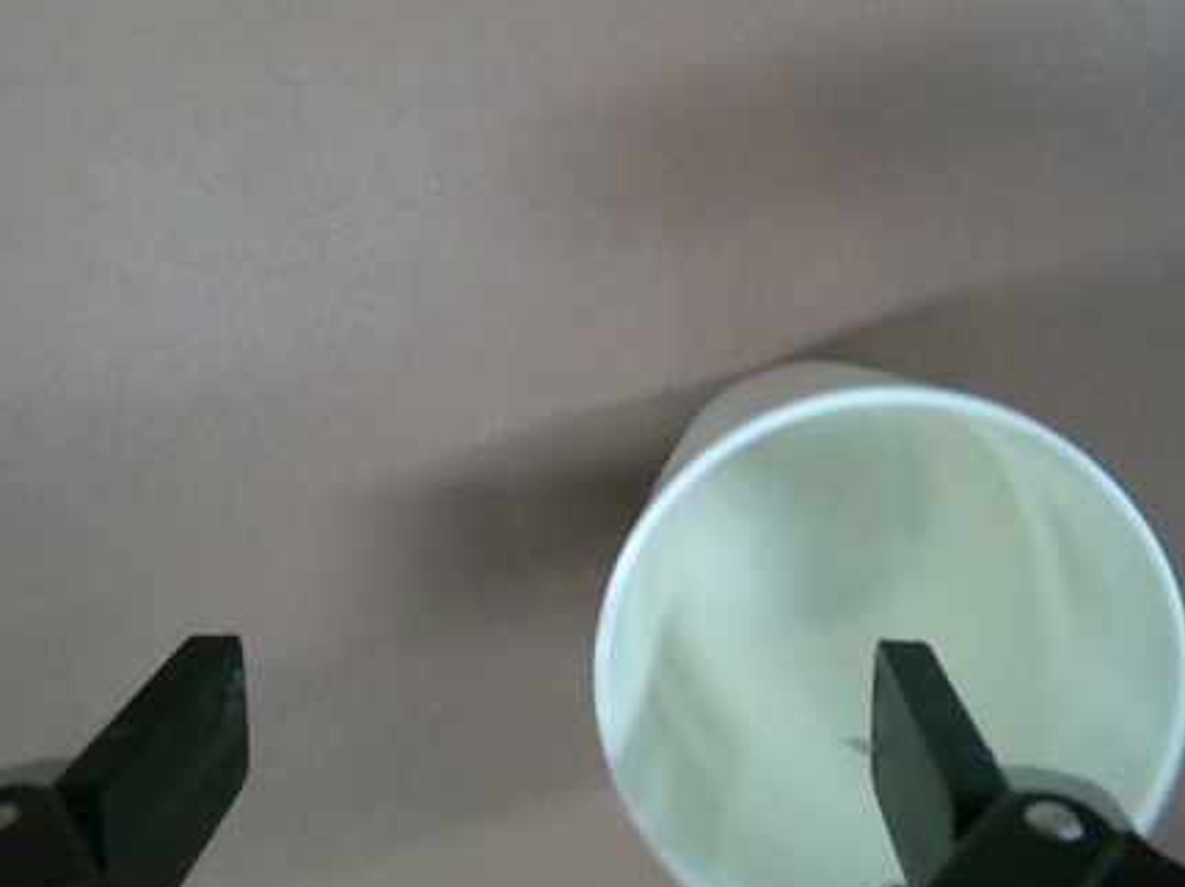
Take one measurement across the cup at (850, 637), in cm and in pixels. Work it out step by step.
Actual size ~ 7.5 cm
Edges: (598, 727), (1151, 532)
Size in the image = sqrt((1151 - 598)**2 + (727 - 532)**2) = 586 px
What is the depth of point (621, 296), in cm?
21.5
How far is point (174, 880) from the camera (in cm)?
12.9
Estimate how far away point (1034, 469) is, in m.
0.163
